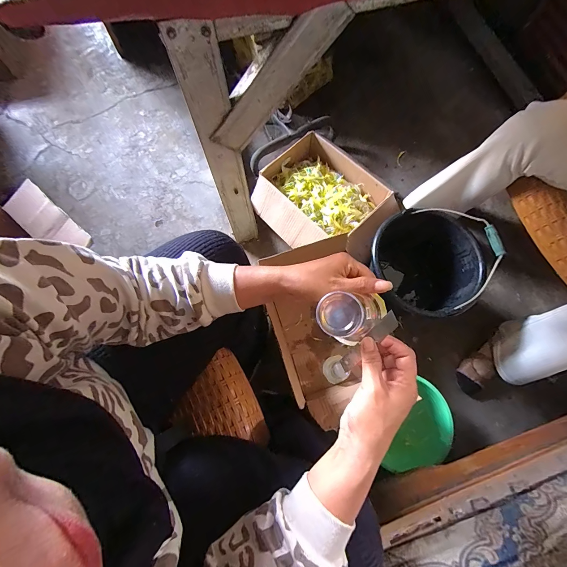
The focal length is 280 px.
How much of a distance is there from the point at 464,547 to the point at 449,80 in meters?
1.583

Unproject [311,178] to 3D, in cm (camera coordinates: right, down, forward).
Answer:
(9.0, -33.0, 90.0)

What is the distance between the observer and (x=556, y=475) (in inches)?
19.07

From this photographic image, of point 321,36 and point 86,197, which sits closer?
point 321,36

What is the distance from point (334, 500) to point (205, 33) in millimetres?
584

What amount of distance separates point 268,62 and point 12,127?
118.5cm

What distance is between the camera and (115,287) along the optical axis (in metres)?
0.307

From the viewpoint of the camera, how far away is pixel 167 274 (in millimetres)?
354

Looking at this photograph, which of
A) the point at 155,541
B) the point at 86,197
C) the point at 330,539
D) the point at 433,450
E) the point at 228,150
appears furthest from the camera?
the point at 86,197

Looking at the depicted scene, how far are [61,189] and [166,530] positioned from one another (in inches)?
45.69

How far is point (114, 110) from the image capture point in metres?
1.089

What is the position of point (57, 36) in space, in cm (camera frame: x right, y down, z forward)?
(-87.6, -95.9, 110.7)

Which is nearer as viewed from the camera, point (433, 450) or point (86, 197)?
point (433, 450)

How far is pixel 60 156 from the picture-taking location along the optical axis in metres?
1.028

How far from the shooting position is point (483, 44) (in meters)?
1.150

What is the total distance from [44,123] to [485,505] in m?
1.672

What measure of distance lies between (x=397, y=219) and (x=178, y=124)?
88.0 centimetres

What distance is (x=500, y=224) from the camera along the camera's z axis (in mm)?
952

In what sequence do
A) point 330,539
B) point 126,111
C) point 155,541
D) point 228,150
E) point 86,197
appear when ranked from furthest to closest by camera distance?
point 126,111, point 86,197, point 228,150, point 330,539, point 155,541

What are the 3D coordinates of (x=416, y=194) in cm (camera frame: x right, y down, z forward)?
(37.1, -24.8, 79.4)

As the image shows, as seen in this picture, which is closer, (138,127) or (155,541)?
(155,541)

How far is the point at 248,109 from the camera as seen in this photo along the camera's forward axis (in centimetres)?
50.4

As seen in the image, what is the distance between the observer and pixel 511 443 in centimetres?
55.6
